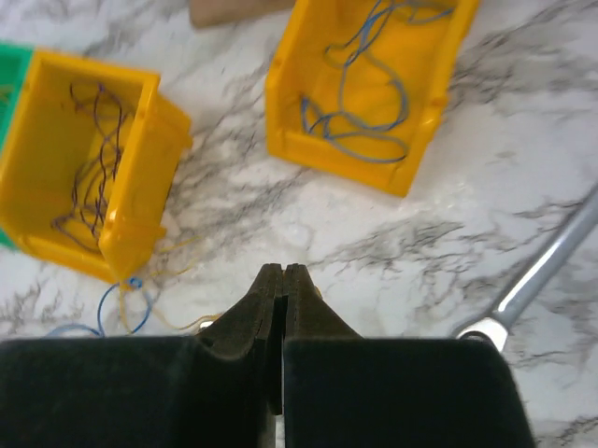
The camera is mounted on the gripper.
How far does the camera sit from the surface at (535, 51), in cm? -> 30.0
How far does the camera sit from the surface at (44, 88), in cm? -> 30.8
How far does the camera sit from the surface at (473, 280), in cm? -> 29.3
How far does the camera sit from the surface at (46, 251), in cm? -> 32.6
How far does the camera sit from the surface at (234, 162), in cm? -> 34.4
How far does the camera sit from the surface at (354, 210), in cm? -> 31.8
